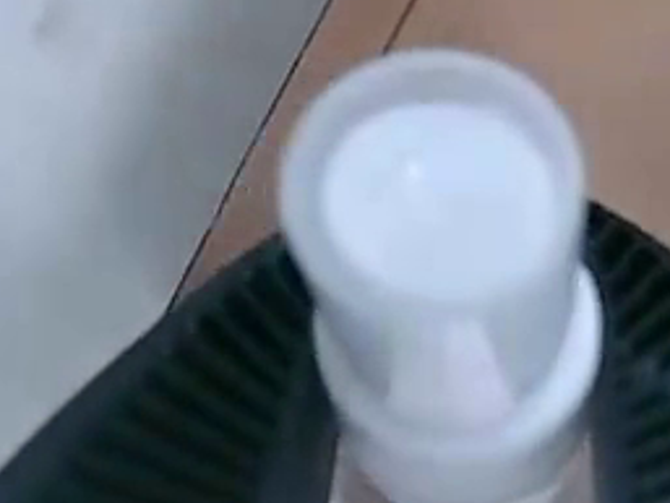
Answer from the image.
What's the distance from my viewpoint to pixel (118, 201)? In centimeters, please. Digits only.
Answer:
24.6
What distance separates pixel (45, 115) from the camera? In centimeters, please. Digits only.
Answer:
24.8
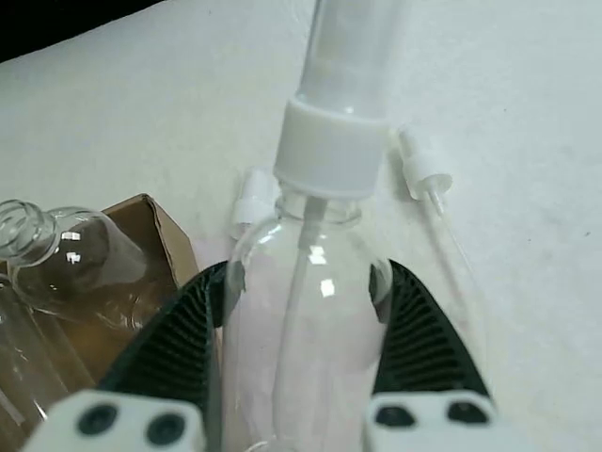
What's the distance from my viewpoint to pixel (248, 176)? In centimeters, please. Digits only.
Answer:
26.2
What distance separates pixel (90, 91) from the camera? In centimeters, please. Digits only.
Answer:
34.6
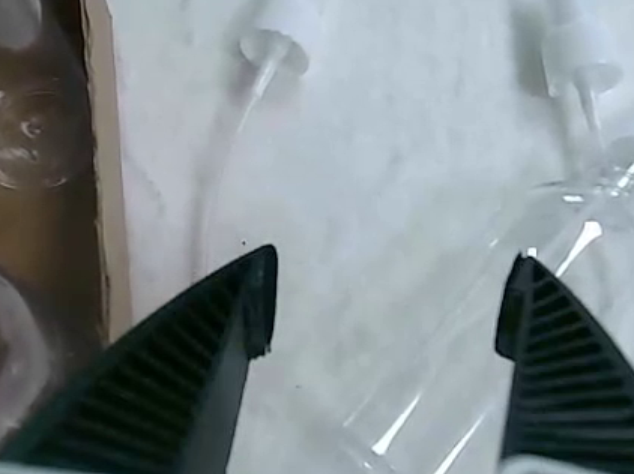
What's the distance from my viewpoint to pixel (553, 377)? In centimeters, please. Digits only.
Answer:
10.0
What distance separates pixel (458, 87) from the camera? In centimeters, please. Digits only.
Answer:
24.3
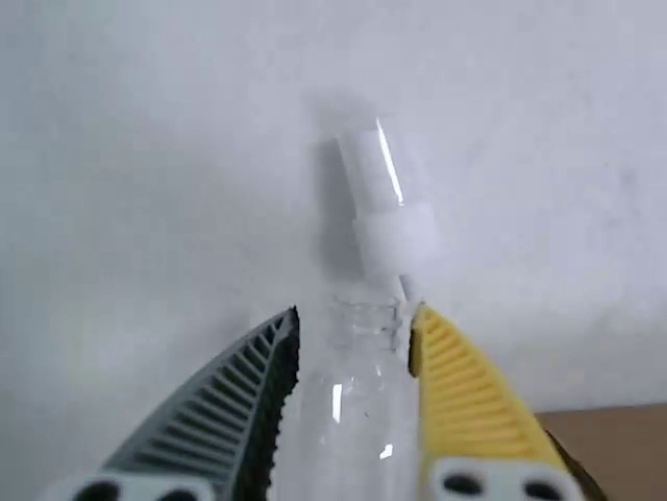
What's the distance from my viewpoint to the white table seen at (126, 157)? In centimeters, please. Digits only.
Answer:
13.5
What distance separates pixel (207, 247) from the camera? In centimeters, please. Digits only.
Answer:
13.9
